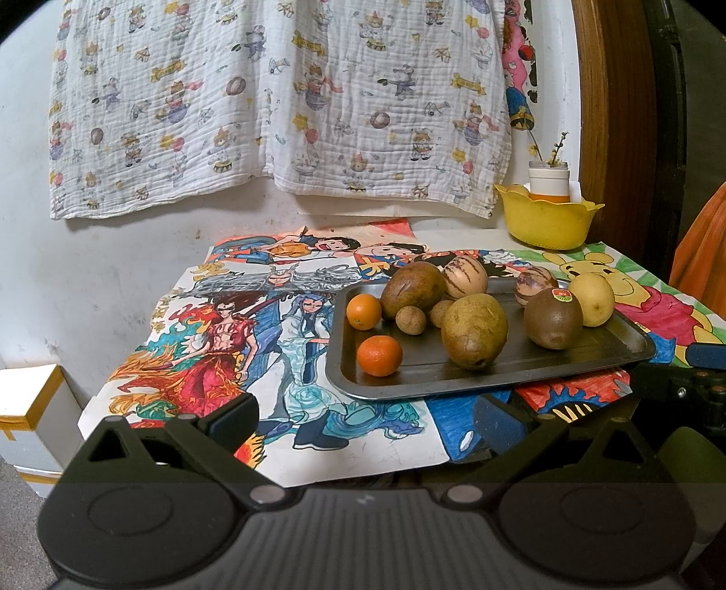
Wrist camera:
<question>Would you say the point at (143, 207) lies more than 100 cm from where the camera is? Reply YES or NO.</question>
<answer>NO</answer>
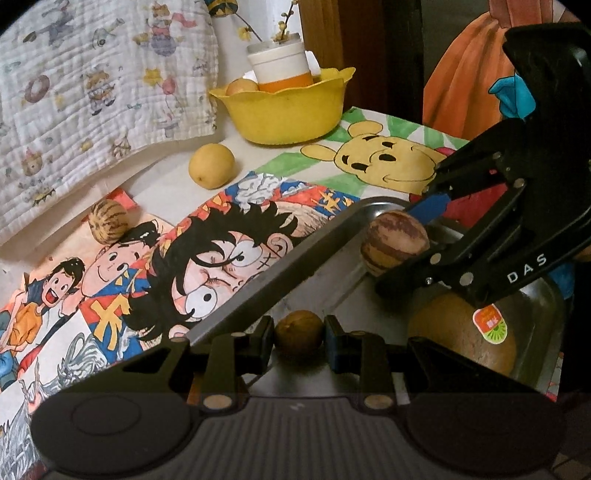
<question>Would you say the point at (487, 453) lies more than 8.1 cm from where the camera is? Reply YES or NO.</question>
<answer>NO</answer>
